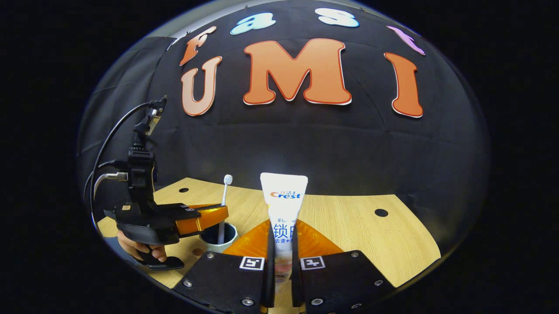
(1) i need the depth for pixel (243, 69)
A) 17.8 centimetres
B) 38.3 centimetres
C) 12.1 centimetres
D) 26.1 centimetres
Solution: B) 38.3 centimetres
(2) Quick one: depth of the wooden desk at pixel (349, 222)?
A) 158.9 centimetres
B) 35.2 centimetres
C) 74.8 centimetres
Solution: B) 35.2 centimetres
(3) What's the z-distance of pixel (278, 56) from the camera?
A) 68.0 centimetres
B) 33.3 centimetres
Solution: B) 33.3 centimetres
(4) Estimate the camera's range to pixel (233, 62).
A) 66.8 centimetres
B) 118.5 centimetres
C) 37.6 centimetres
D) 210.3 centimetres
Solution: C) 37.6 centimetres
